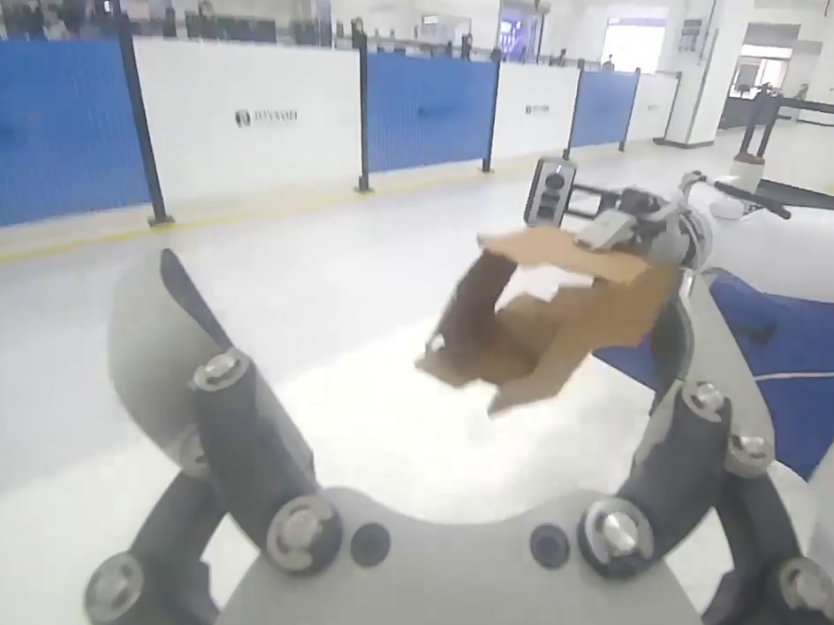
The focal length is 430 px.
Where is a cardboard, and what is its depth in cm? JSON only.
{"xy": [529, 345], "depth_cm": 25.5}
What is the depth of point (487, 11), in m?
6.133
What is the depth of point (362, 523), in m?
0.060
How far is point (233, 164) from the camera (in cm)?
291.6
